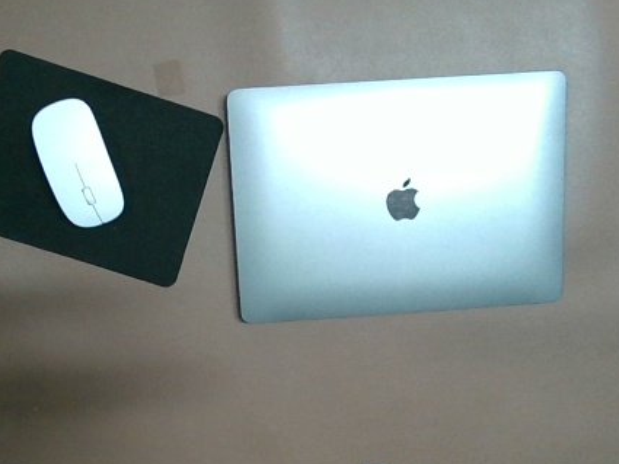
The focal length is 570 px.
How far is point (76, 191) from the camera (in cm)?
48.9
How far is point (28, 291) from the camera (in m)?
0.523
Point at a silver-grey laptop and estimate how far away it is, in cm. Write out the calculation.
Pixel: (391, 195)
Edge pixels: (234, 206), (563, 188)
Size in pixels = √((563 − 234)² + (206 − 188)²) = 329 px
True size ≈ 30.1 cm
Distance from the camera = focal length × true size ÷ size in pixels = 570 × 30.1 ÷ 329 = 52.1 cm
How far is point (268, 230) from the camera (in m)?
0.513
